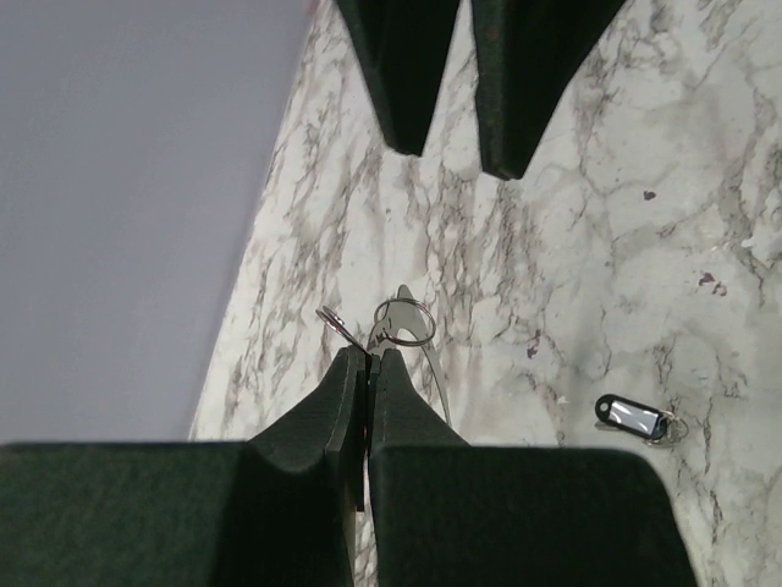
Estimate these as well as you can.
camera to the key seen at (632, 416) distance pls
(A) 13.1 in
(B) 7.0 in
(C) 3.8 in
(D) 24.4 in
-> A
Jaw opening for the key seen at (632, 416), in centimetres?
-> 2.1 cm.
